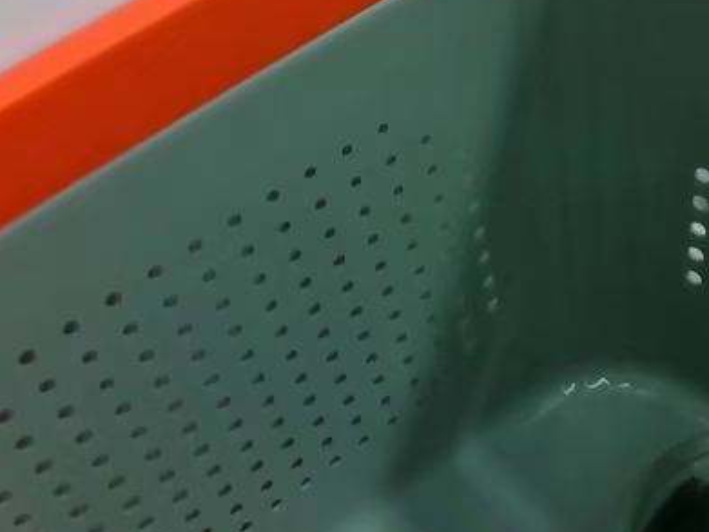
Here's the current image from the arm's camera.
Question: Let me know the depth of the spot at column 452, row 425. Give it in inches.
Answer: 13.4 in

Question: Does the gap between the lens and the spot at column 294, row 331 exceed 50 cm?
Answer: no

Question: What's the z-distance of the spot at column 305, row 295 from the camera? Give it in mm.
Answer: 268 mm

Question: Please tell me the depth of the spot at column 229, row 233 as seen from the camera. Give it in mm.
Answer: 243 mm

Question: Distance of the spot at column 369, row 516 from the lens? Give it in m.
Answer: 0.340 m

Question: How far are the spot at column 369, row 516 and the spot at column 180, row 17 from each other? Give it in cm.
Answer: 18.5 cm

